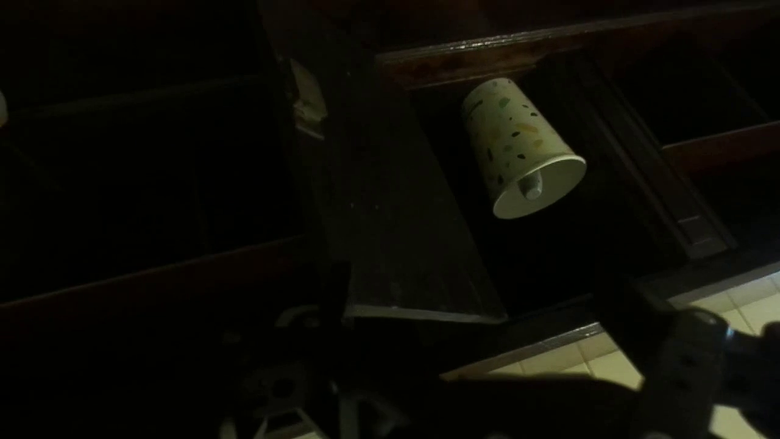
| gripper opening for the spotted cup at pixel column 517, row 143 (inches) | 2.8 |
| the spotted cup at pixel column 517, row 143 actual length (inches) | 5.1 |
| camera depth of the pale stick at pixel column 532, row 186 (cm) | 35.9 |
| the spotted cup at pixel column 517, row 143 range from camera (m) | 0.375 |
